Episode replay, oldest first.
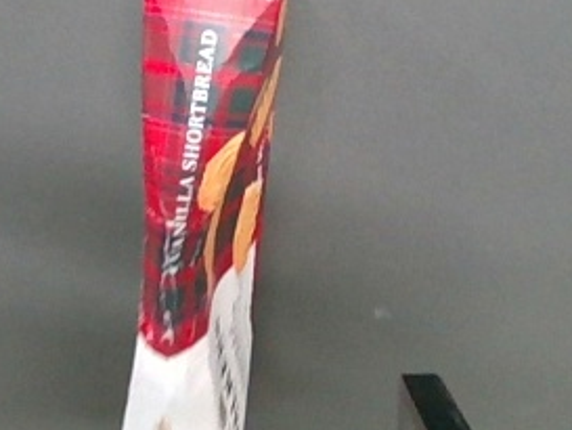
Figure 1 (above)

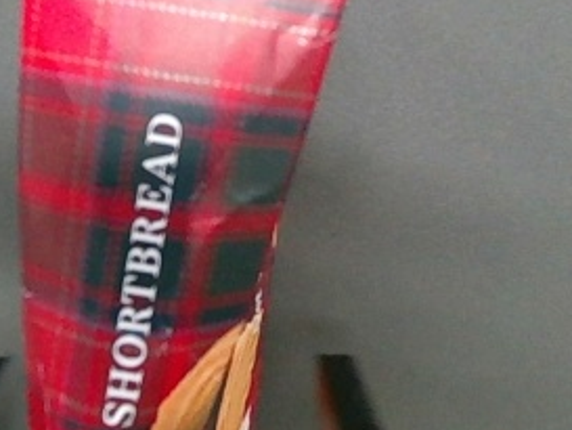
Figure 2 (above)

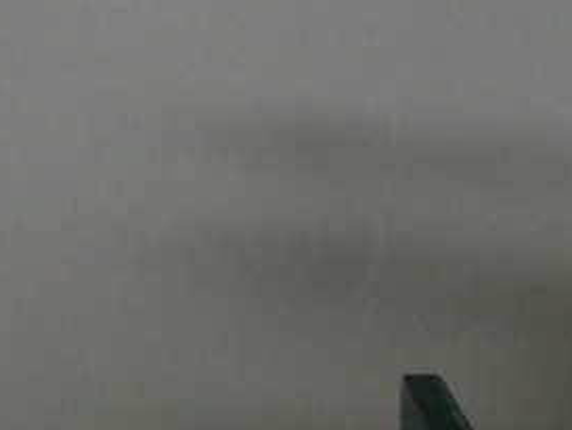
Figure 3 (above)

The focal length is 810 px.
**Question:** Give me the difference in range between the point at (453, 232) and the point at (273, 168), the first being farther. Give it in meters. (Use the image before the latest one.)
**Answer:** 0.113 meters.

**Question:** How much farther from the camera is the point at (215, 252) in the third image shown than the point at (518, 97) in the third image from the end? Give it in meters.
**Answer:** 0.236 meters.

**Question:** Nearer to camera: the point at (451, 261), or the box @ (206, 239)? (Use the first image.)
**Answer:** The box @ (206, 239).

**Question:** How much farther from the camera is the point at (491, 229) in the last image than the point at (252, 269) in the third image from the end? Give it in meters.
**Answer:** 0.231 meters.

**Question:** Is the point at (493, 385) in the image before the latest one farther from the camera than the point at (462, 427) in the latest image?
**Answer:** Yes.

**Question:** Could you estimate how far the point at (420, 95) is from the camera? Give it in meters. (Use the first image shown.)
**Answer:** 0.346 meters.

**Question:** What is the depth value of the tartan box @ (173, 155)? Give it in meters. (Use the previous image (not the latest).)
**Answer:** 0.105 meters.

